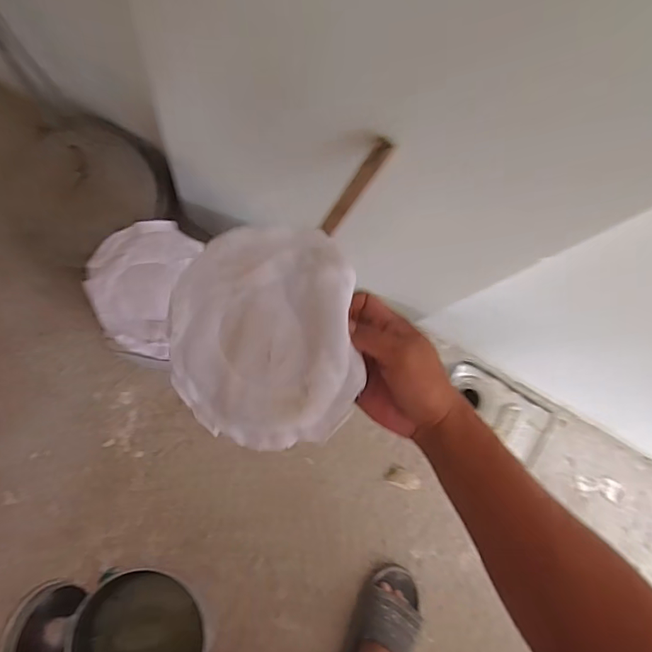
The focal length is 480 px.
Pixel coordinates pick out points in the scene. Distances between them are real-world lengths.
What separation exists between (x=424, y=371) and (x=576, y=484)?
778mm

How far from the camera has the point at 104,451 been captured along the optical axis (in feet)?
2.728

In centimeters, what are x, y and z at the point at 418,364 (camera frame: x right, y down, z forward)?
(7.1, 3.2, 37.7)

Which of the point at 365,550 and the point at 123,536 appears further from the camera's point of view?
the point at 365,550

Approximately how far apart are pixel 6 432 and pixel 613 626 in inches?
36.33

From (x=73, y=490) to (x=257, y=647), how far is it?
1.461 ft

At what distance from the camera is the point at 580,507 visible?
951 mm

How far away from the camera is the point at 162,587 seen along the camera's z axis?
266 mm

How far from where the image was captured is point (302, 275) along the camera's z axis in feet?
1.238

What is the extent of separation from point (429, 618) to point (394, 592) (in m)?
0.110

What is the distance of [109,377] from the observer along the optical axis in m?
0.849

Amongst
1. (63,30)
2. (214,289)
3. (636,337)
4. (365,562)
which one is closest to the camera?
(214,289)

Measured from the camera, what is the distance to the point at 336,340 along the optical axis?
1.242ft

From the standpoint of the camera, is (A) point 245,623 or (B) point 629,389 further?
(B) point 629,389

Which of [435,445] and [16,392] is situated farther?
[16,392]

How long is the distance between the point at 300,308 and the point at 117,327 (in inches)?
13.24

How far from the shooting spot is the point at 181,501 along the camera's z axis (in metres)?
0.820

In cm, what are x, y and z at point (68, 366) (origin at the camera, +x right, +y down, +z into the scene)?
(-47.1, 7.5, 84.2)

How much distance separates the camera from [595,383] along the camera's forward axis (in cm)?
127.2

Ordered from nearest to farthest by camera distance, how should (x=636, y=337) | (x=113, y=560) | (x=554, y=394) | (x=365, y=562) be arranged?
(x=113, y=560) < (x=365, y=562) < (x=636, y=337) < (x=554, y=394)

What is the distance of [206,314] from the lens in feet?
1.262

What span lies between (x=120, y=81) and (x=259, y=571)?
805 millimetres

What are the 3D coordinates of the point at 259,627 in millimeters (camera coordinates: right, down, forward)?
(-123, 557, 816)
